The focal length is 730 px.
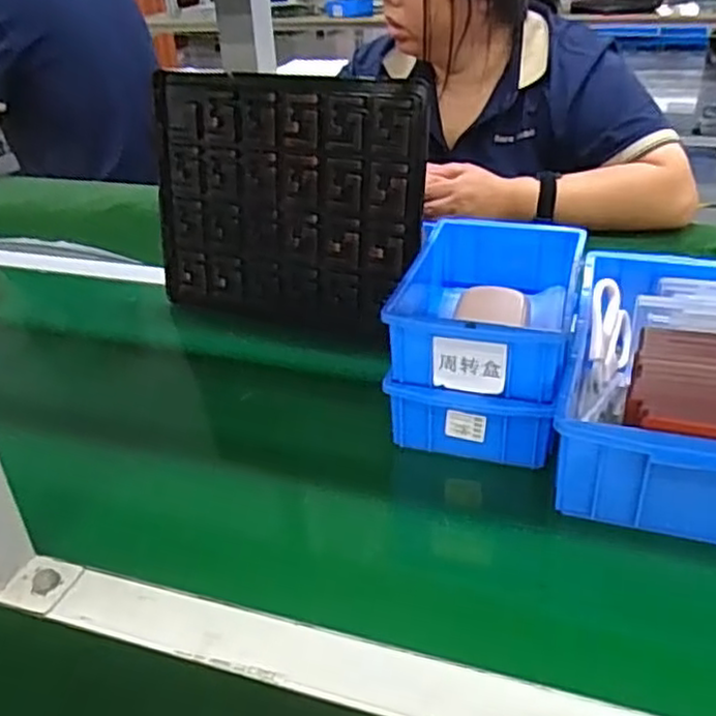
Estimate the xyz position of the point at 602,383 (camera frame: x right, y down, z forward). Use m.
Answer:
(0.207, 0.021, 0.615)

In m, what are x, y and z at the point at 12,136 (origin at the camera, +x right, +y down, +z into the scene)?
(-0.683, -0.439, 1.437)

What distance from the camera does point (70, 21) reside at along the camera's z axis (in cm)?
132.5

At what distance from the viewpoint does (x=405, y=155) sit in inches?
26.37

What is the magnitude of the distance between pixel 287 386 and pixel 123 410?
1.337 metres

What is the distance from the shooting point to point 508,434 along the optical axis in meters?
0.551

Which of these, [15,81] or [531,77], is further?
[15,81]

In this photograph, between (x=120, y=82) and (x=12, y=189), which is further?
(x=120, y=82)

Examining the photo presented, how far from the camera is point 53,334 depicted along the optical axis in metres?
1.883

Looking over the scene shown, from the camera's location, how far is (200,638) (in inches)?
17.20

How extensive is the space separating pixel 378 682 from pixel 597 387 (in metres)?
0.316

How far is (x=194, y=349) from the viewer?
88.7cm

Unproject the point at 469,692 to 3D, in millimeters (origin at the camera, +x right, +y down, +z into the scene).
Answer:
(61, 183, 396)

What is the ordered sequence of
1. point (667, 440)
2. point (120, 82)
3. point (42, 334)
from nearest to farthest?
1. point (667, 440)
2. point (120, 82)
3. point (42, 334)

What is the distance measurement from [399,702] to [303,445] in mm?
559

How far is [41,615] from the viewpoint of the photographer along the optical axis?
45.9 centimetres

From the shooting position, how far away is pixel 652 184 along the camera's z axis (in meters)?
0.905

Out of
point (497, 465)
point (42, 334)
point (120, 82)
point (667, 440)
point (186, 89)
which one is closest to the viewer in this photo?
point (667, 440)

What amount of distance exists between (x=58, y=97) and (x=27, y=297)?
1.950 ft

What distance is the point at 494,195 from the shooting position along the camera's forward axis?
36.67 inches

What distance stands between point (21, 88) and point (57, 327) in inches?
27.27

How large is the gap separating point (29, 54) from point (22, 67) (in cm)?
2.8
